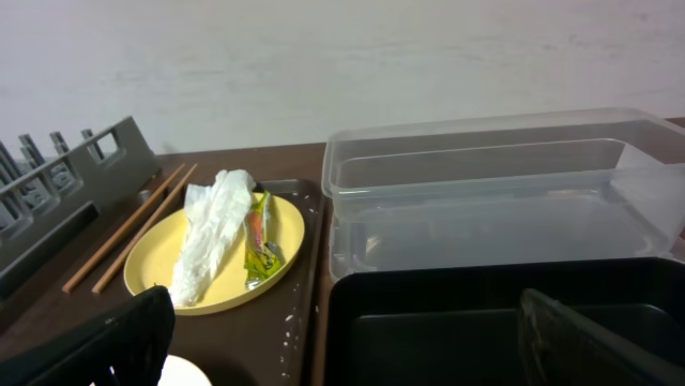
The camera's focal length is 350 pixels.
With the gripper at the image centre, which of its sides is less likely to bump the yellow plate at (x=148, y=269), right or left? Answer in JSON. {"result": "right"}
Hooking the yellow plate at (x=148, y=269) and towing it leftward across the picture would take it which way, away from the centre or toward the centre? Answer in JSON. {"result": "away from the centre"}
